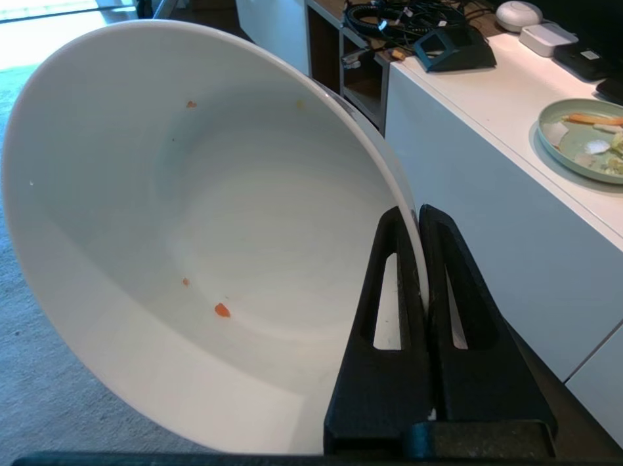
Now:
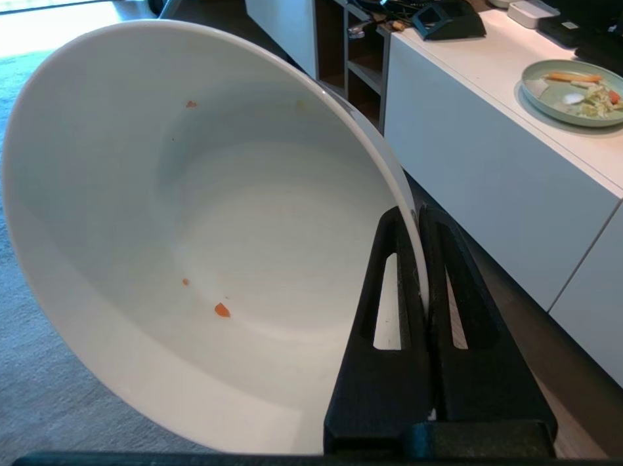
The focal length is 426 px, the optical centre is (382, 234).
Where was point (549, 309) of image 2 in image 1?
[565, 379]
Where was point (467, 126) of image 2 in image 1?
[474, 173]
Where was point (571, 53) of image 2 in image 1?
[592, 88]
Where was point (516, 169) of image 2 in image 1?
[531, 227]
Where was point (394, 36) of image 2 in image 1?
[393, 66]
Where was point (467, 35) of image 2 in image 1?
[474, 66]
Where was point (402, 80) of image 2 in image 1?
[402, 115]
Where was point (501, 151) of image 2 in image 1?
[513, 206]
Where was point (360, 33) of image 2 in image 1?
[355, 63]
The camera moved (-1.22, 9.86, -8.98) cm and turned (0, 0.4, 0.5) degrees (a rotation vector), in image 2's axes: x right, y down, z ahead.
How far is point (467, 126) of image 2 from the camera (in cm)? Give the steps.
Match in image 1: (474, 173)
Lens distortion: small
Corrected for the turn = (474, 173) rotated by (0, -0.4, -0.5) degrees = (470, 172)
Disparity in y = 172 − 126 = 46 px
Pixels from centre = 172 − 234 = -62 px
Depth = (focal length × move down − pixels from centre × move ahead) / disparity = (426 × 9.86 − (-62) × (-8.98)) / 46 = (4200.36 − 556.76) / 46 = 3643.6 / 46 = 79.2 cm
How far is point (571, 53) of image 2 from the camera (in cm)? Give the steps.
Match in image 1: (592, 88)
Lens distortion: small
Corrected for the turn = (592, 88) rotated by (0, -0.4, -0.5) degrees = (587, 87)
Disparity in y = 87 − 53 = 34 px
Pixels from centre = 87 − 234 = -147 px
Depth = (focal length × move down − pixels from centre × move ahead) / disparity = (426 × 9.86 − (-147) × (-8.98)) / 34 = (4200.36 − 1320.06) / 34 = 2880.3 / 34 = 84.7 cm
